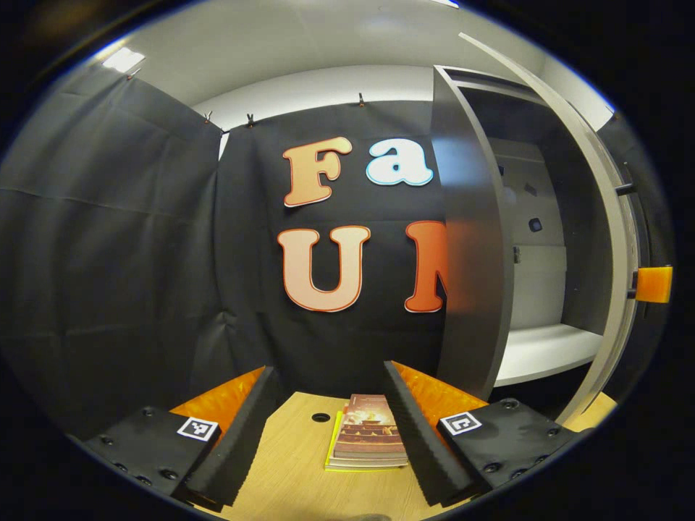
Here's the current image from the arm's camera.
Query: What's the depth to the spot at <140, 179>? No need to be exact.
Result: about 46 centimeters
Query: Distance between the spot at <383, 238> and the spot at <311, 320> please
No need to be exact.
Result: about 38 centimeters
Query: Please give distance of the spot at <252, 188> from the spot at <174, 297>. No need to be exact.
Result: about 56 centimeters
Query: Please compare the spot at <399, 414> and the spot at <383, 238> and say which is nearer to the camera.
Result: the spot at <399, 414>
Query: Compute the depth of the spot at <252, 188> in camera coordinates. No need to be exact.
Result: about 83 centimeters
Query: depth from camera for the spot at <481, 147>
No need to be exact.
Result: about 25 centimeters
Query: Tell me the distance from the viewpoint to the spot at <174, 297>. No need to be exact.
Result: about 59 centimeters
